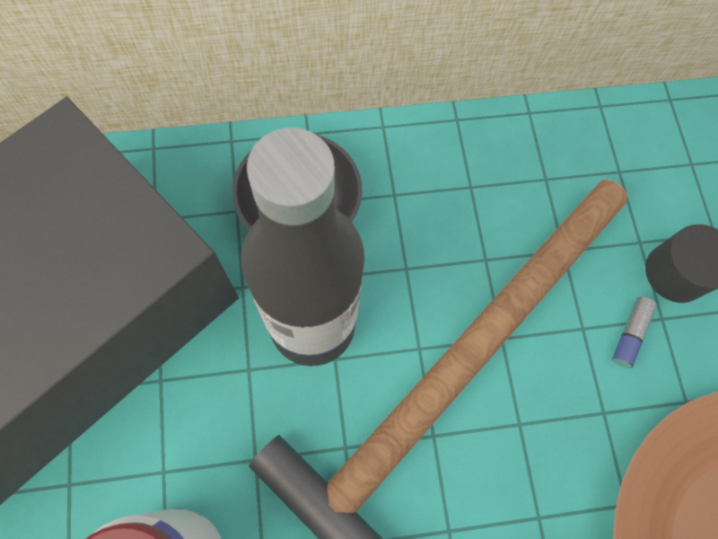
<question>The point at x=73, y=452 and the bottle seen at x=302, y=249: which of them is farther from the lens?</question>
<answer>The point at x=73, y=452.</answer>
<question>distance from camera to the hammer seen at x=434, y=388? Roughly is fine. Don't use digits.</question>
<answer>Three hundred ninety-eight millimetres.</answer>
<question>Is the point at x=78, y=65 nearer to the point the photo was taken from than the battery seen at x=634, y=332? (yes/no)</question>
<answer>No.</answer>
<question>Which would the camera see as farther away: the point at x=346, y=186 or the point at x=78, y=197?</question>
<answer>The point at x=346, y=186.</answer>
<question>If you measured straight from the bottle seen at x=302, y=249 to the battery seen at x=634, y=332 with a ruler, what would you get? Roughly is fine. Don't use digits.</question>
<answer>Two hundred eighty-one millimetres.</answer>
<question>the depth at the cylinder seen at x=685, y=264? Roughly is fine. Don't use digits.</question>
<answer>Four hundred nineteen millimetres.</answer>
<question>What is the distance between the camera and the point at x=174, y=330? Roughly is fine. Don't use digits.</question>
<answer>Three hundred eighty-nine millimetres.</answer>
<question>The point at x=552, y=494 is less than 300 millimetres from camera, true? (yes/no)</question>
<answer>No.</answer>
